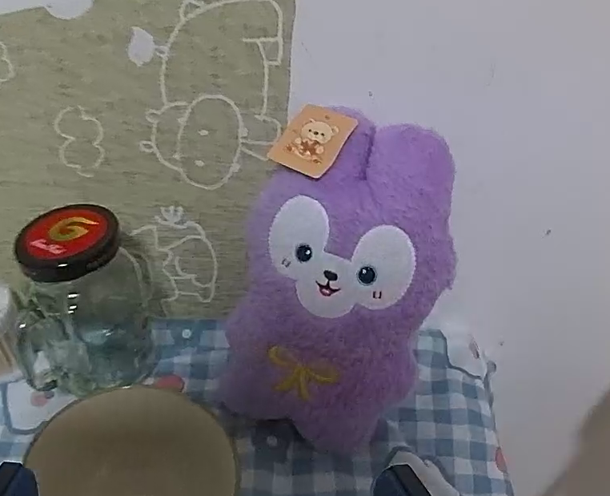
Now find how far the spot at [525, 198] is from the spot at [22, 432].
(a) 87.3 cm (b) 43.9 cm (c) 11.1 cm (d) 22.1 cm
b
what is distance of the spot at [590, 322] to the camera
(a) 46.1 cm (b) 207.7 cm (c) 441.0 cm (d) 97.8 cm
a
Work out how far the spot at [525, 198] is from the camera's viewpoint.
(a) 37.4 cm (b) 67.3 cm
a
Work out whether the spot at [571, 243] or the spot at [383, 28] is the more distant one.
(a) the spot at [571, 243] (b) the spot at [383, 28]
a
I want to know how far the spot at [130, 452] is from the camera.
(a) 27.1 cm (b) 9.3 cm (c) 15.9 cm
a
